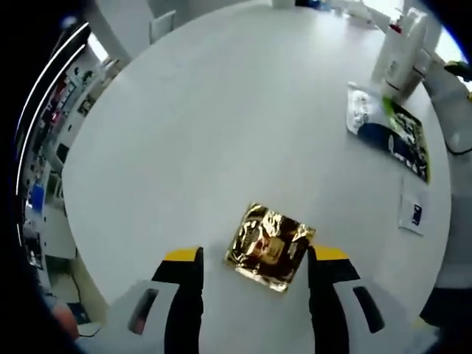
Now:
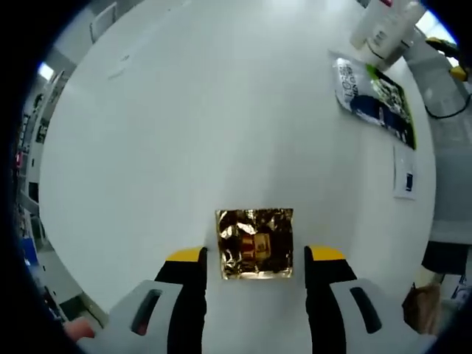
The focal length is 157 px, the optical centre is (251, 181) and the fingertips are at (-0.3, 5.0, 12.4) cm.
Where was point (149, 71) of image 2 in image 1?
[197, 83]
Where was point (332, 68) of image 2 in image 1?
[348, 98]
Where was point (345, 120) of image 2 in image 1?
[353, 146]
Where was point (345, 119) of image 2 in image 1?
[353, 144]
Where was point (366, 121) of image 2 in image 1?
[373, 147]
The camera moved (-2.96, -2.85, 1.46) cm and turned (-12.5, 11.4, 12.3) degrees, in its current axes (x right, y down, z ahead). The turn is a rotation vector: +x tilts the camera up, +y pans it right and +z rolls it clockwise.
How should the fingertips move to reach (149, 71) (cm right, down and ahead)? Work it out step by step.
In image 1: (197, 83)
Lens distortion: too large to triangulate
Depth by eye ≈ 13.4 cm
Right of the camera ≈ -13.5 cm
Down from the camera ≈ -14.4 cm
From the fingertips = (right, down, depth) − fingertips = (-13.5, -14.4, 13.4) − (-0.3, 5.0, 12.4) = (-13.2, -19.4, 1.0) cm
Between the fingers? no
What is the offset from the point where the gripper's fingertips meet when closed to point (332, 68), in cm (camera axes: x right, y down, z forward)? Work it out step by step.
In image 1: (348, 98)
Lens distortion: too large to triangulate
Depth by eye ≈ 13.5 cm
Right of the camera ≈ 10.0 cm
Down from the camera ≈ -13.9 cm
From the fingertips = (right, down, depth) − fingertips = (10.0, -13.9, 13.5) − (-0.3, 5.0, 12.4) = (10.3, -18.9, 1.1) cm
Between the fingers? no
